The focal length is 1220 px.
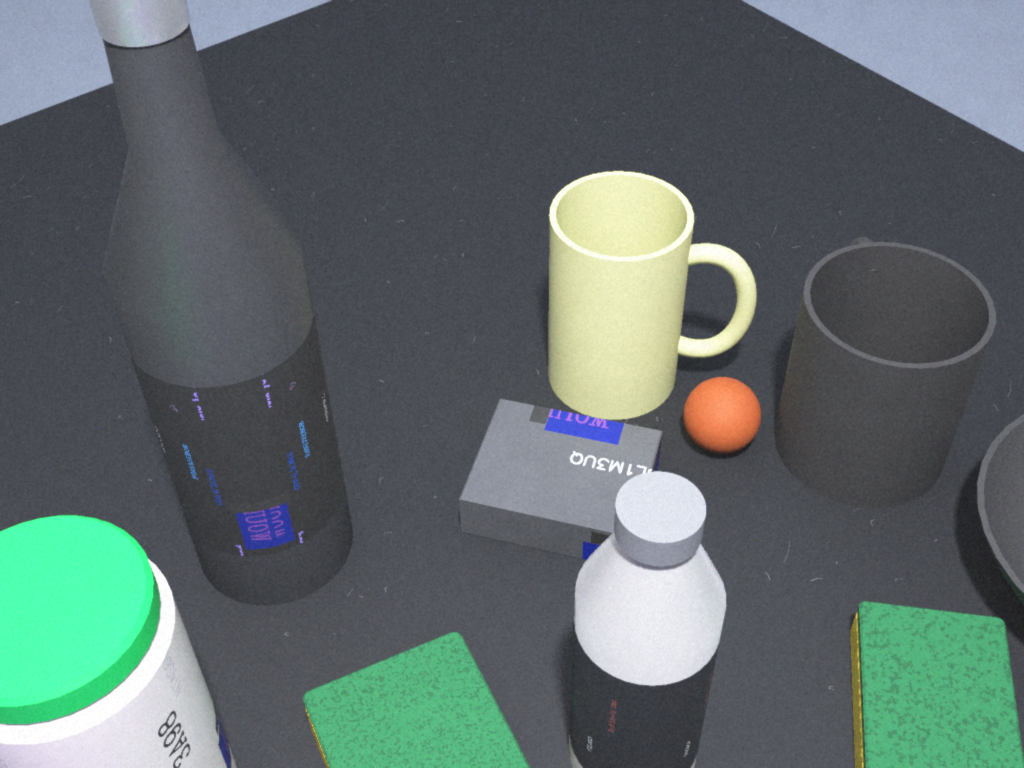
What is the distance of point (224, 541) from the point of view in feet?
1.796

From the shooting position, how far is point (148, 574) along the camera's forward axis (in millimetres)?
411

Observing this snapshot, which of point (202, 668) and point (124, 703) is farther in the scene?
point (202, 668)

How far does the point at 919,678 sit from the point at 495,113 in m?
0.503

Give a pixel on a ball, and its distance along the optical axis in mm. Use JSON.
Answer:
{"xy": [722, 415], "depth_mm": 615}

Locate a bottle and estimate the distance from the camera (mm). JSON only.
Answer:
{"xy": [645, 632], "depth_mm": 420}

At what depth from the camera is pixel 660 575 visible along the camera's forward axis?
411 mm

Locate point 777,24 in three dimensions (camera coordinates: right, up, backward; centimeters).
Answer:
(20.5, 27.7, -94.4)

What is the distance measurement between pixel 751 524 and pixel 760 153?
0.317 metres

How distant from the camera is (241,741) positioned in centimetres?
53.3

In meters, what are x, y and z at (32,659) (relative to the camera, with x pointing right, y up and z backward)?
(-0.152, -0.087, -0.388)

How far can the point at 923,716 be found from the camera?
51.0 cm

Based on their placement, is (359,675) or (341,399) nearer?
(359,675)

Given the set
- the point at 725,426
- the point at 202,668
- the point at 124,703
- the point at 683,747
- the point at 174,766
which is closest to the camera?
the point at 124,703

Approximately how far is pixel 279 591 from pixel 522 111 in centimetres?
42.8

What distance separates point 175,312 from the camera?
0.447m

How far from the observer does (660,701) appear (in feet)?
1.458

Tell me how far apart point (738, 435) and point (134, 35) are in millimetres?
355

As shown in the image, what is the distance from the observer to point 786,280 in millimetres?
737
